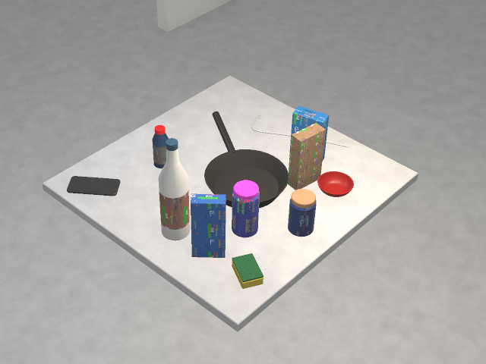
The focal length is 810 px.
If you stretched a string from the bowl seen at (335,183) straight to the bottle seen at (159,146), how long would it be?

Approximately 0.52 metres.

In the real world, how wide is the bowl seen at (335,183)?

Approximately 0.10 metres.

